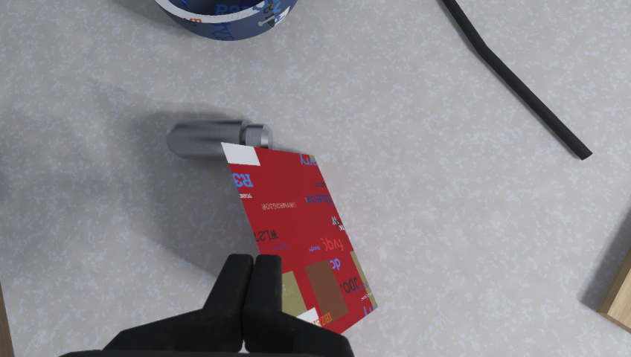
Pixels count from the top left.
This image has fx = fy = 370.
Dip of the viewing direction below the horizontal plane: 75 degrees
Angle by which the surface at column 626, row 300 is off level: 0 degrees
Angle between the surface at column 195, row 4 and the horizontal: 43 degrees
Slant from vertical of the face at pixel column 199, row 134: 84 degrees
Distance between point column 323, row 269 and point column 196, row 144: 9.3 centimetres
